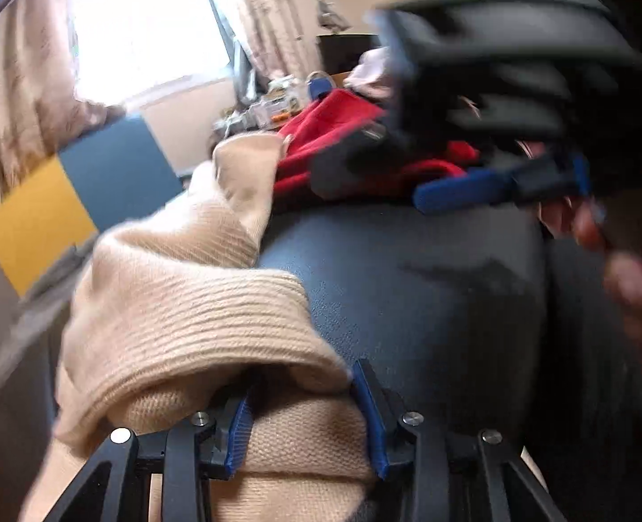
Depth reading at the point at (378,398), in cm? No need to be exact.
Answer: 8 cm
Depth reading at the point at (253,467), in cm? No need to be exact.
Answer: 7 cm
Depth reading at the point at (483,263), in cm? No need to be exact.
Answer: 17 cm
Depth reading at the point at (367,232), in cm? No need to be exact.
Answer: 23 cm
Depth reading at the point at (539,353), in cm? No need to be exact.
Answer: 10 cm
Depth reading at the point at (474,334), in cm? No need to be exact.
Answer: 13 cm
